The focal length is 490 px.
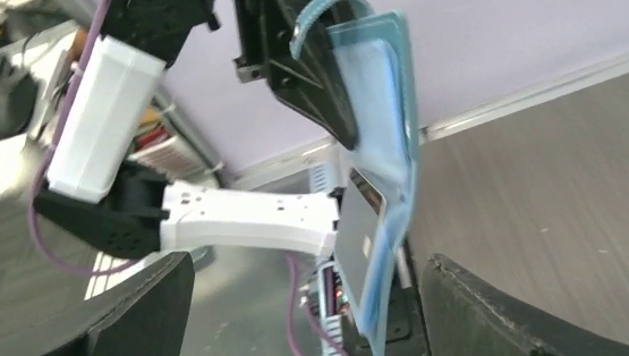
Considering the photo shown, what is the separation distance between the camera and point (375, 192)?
0.23m

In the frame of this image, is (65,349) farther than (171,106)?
No

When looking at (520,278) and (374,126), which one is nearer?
(374,126)

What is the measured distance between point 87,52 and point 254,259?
0.47 metres

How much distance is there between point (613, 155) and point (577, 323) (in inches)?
9.22

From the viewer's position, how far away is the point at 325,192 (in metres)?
0.80

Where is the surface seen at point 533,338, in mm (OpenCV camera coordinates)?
(36, 26, 79)

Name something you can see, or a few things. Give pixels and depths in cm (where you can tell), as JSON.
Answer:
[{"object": "holder", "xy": [390, 140], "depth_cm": 21.0}, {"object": "grey card", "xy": [360, 231]}]

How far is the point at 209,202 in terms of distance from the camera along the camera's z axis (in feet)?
1.72

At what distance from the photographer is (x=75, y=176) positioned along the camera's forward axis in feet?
1.44

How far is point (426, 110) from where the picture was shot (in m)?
0.86

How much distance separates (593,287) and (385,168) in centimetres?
43.3

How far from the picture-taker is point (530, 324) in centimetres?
8.7

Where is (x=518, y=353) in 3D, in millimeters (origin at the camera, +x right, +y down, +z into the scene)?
(34, 29, 79)

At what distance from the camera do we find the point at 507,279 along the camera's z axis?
1.898 ft

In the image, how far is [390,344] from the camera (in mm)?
588

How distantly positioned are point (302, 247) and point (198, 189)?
131mm

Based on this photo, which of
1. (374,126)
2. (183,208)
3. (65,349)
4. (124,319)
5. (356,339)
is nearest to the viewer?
(65,349)
